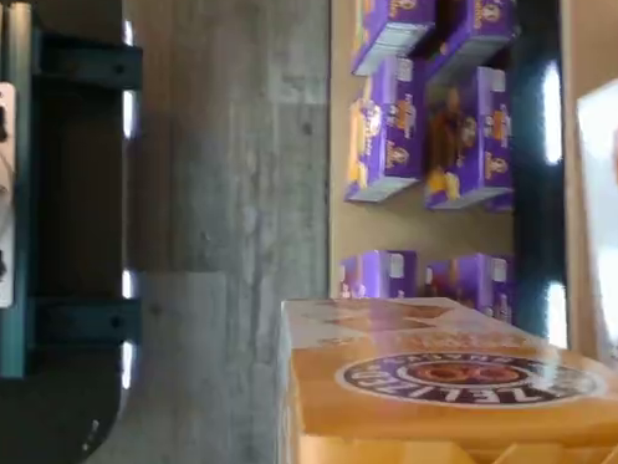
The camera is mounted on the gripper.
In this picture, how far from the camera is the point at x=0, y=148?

Approx. 63.9 cm

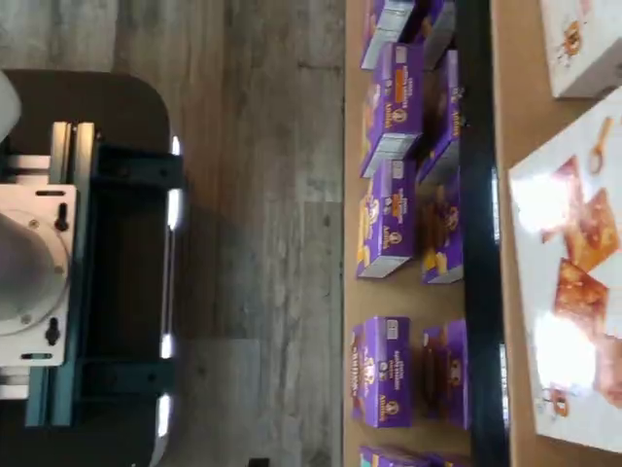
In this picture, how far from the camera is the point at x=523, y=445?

Approx. 30.1 cm

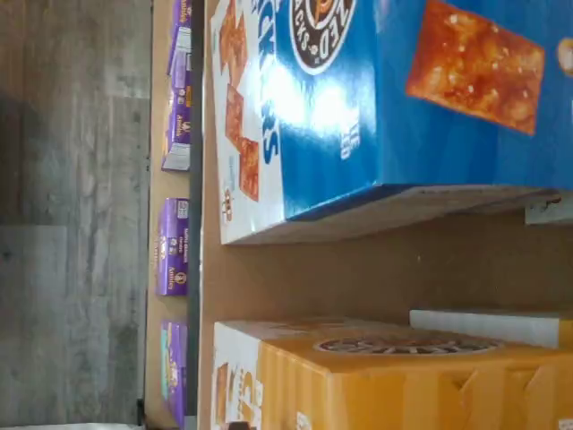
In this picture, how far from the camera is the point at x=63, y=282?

Approx. 96.8 cm

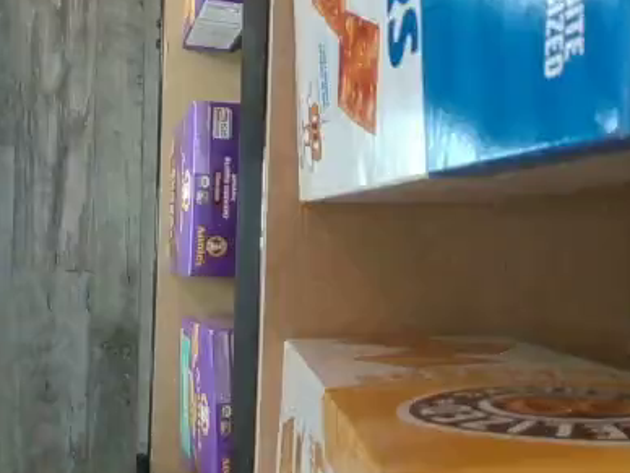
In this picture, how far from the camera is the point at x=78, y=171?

Approx. 102.5 cm

